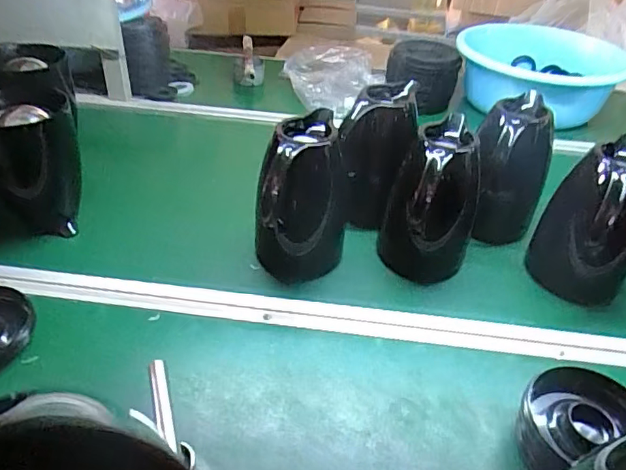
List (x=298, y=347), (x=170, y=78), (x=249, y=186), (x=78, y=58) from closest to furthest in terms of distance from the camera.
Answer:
(x=298, y=347) < (x=249, y=186) < (x=78, y=58) < (x=170, y=78)

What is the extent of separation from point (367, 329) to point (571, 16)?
5.786 feet

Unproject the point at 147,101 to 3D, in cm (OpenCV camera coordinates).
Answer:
(-35.2, -28.2, 107.3)

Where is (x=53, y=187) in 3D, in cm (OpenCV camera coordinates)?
(-35.7, -6.6, 69.7)

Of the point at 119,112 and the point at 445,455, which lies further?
the point at 119,112

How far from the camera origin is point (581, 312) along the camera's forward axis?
727 mm

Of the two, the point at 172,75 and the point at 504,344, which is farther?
the point at 172,75

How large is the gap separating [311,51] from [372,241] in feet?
2.17

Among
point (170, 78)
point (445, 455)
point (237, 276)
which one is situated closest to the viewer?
point (445, 455)

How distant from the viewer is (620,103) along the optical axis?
1.34 metres

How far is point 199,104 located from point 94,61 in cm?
22.8

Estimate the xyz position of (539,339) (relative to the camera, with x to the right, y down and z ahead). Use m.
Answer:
(0.283, 0.131, 0.654)

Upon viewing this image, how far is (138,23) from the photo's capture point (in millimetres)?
1036

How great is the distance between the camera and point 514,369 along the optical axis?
63.0 cm

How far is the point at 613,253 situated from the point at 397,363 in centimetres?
33.2

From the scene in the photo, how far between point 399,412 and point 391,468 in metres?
0.06

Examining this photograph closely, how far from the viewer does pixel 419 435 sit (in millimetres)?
546

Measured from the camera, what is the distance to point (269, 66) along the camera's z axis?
127.7 cm

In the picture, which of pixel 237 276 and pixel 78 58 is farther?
pixel 78 58

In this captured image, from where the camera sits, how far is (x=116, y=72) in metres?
1.05

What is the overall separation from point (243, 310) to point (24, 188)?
13.31 inches

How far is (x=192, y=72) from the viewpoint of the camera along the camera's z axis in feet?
3.86

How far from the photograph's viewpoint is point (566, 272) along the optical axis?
29.16 inches
